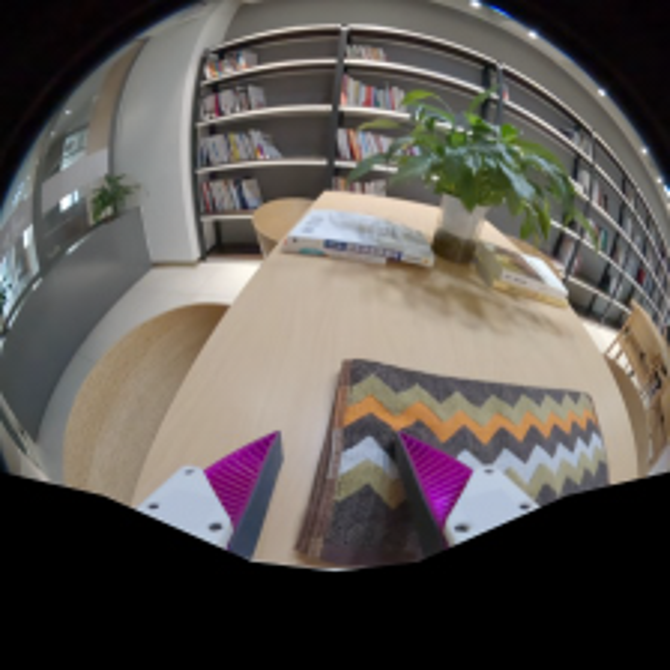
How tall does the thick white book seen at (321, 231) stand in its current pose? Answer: About 3.9 cm.
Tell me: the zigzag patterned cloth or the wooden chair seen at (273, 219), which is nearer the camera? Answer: The zigzag patterned cloth.
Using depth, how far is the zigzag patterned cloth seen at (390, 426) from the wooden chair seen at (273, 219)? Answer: About 73.5 cm.
